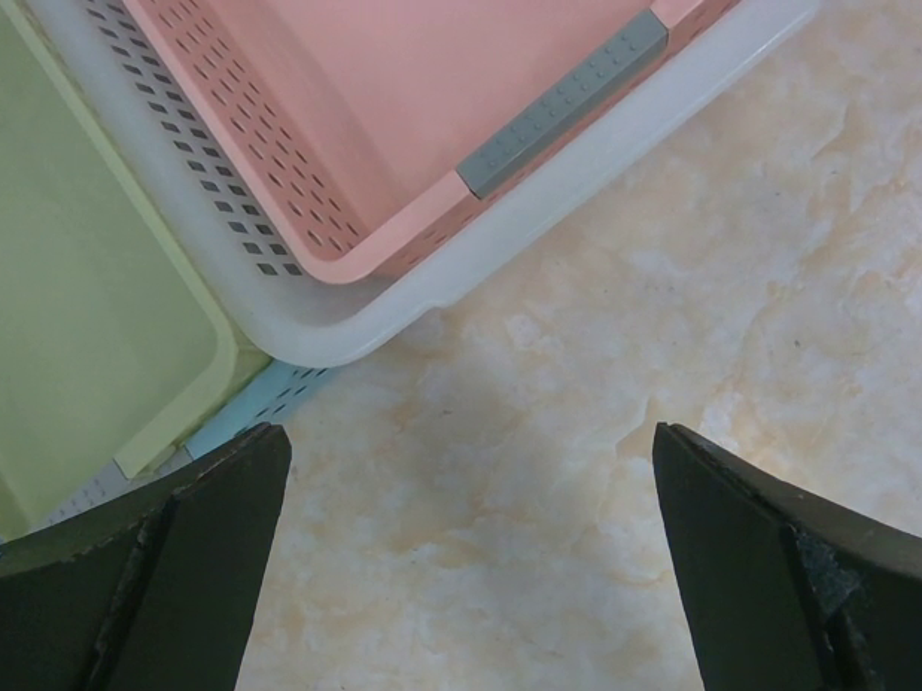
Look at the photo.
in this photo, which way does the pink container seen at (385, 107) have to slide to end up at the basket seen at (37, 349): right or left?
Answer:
left
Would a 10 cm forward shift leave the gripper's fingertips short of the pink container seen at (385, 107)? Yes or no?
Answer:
yes
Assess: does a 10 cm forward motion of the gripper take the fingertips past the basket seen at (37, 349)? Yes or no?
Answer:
no
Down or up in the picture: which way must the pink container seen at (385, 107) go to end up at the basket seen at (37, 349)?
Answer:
down
